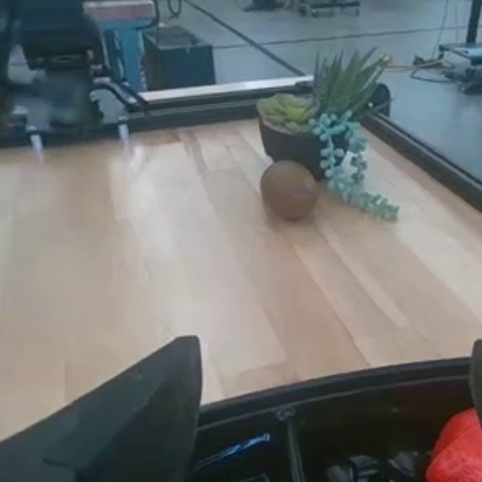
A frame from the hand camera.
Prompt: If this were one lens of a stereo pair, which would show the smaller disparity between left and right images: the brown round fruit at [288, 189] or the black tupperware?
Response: The brown round fruit

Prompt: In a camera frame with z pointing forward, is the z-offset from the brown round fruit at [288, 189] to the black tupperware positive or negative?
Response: Negative

